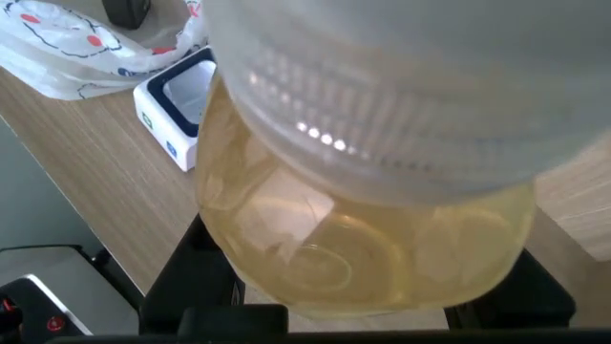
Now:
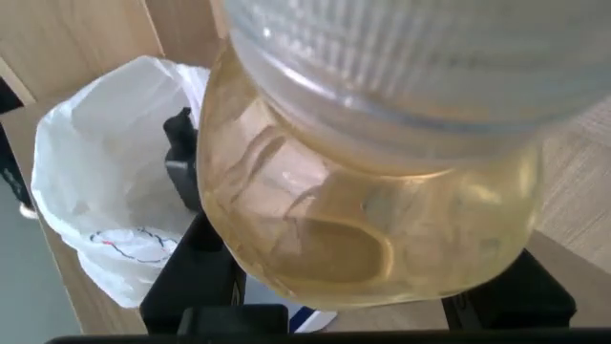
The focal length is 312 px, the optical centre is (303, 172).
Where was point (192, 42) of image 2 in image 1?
out of view
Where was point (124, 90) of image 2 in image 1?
out of view
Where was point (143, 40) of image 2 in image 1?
out of view
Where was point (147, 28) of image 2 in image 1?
out of view
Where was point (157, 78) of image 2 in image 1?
out of view
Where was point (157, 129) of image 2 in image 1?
out of view
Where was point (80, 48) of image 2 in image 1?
out of view
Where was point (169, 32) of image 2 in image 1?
out of view
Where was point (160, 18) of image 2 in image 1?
out of view
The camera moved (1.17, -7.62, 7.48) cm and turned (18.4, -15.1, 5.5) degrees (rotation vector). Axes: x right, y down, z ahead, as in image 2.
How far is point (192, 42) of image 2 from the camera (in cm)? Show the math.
In image 1: out of view, so can't triangulate
Depth by eye: about 71.5 cm
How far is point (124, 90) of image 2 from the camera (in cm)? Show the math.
In image 1: out of view, so can't triangulate
Depth by eye: about 40.7 cm
